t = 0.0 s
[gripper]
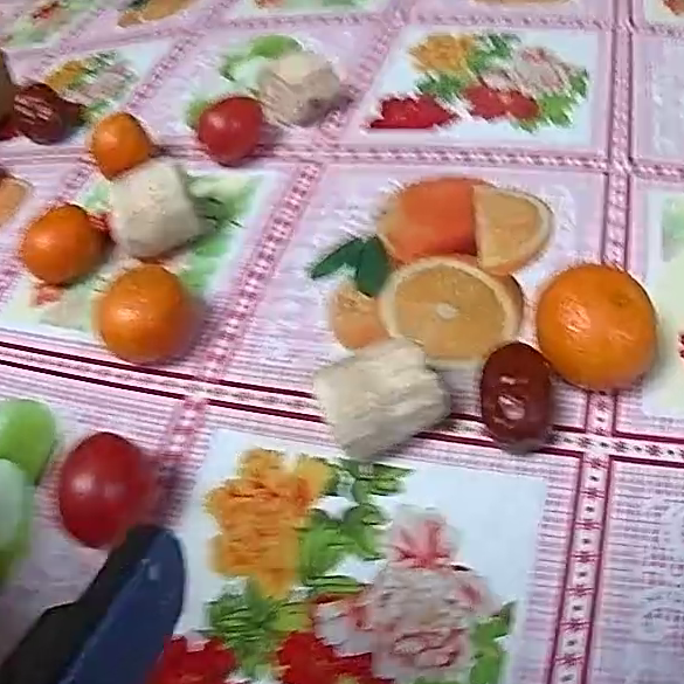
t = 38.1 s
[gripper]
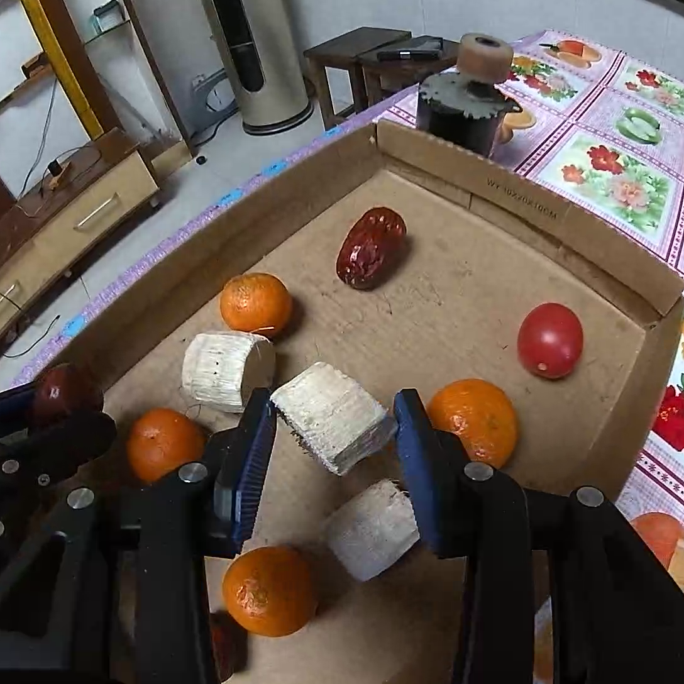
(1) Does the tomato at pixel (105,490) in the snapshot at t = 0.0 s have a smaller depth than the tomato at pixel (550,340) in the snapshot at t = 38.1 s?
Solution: no
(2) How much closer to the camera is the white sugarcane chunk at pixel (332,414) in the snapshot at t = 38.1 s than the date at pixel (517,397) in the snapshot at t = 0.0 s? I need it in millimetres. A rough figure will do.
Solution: 89
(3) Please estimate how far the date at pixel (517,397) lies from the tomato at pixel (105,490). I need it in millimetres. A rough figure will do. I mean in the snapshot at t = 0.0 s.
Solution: 114
